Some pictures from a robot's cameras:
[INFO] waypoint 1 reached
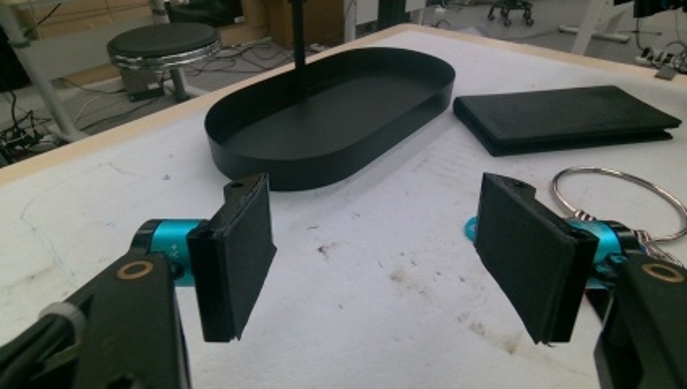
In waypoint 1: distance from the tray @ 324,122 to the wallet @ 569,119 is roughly 9.3 inches
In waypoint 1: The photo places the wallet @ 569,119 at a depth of 13.0 inches.
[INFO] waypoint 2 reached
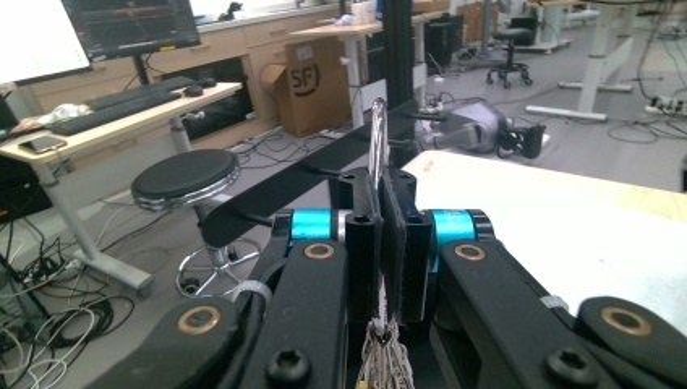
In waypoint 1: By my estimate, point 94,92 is 77.7 inches from the camera.
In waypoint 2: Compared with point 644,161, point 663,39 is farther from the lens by 36.8 inches.
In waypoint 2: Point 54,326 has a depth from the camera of 49.8 inches.
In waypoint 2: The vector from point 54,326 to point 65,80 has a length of 48.4 inches.
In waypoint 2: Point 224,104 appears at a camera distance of 102.4 inches.
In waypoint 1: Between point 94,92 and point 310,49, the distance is 53.5 inches.
